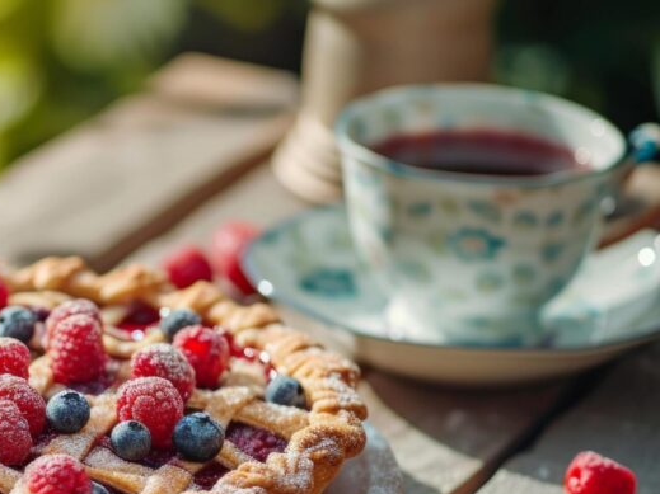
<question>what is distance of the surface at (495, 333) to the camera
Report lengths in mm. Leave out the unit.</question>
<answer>810</answer>
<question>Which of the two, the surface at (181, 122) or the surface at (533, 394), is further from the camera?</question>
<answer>surface at (181, 122)</answer>
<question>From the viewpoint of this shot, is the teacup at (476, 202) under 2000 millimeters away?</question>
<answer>yes</answer>
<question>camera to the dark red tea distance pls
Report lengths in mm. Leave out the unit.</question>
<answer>840</answer>
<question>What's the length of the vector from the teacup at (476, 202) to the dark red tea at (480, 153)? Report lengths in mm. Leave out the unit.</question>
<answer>70</answer>
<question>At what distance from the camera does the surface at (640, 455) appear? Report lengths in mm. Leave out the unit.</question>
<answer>762</answer>
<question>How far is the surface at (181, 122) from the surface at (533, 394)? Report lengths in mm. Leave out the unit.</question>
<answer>313</answer>
